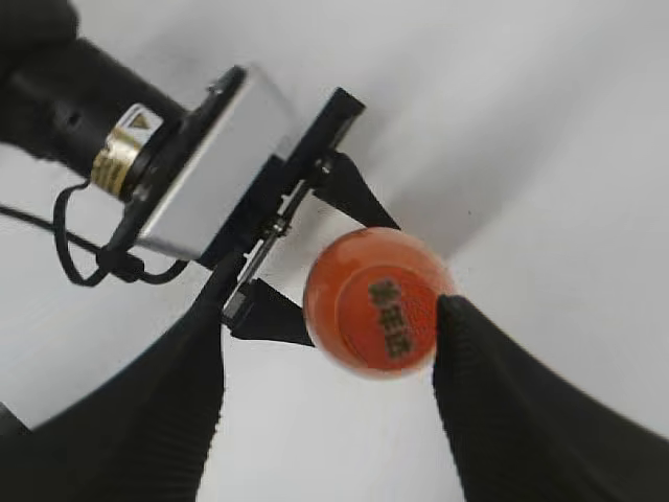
Forward gap along the gripper's pointing direction between gripper tips and the cap at (385, 303)?
2.4 centimetres.
In this wrist-cam shot, is the cap at (385, 303) on the left or the right side of the fingers?
a) right b) left
a
